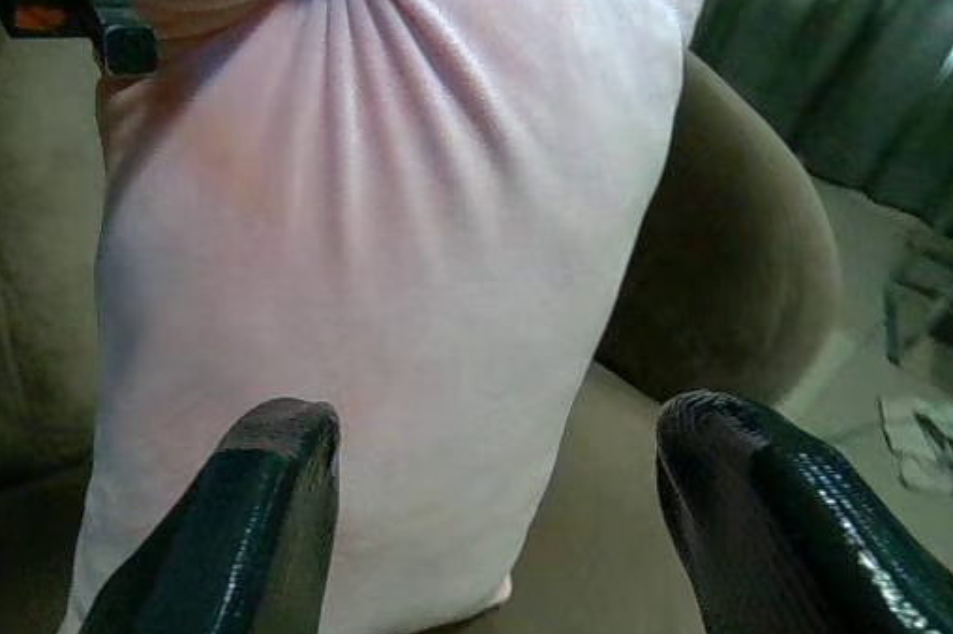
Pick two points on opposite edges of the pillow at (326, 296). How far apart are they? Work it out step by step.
True size: about 22.5 cm
Edge pixels: (97, 271), (602, 328)
Size in the image = sqrt((602 - 97)^2 + (328 - 271)^2) = 508 px
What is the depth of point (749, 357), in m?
0.771
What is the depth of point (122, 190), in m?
0.279
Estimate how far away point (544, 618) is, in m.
0.539
